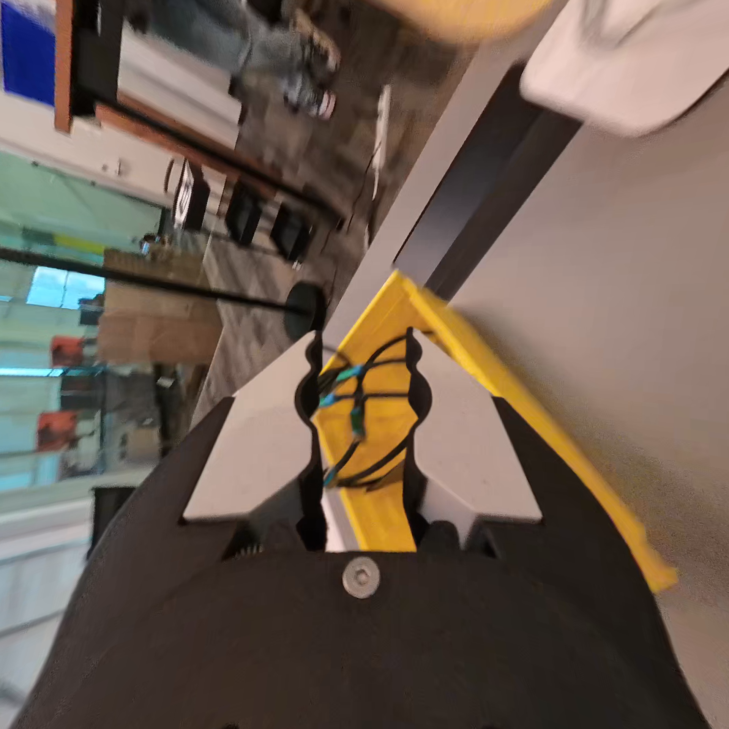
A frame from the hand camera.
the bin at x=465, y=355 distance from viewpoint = 0.246 m
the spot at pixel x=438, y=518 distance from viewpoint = 0.069 m
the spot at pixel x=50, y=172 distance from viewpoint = 3.447 m
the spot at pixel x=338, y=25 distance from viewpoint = 1.863 m
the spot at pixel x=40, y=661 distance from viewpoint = 3.005 m
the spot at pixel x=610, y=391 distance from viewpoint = 0.253 m
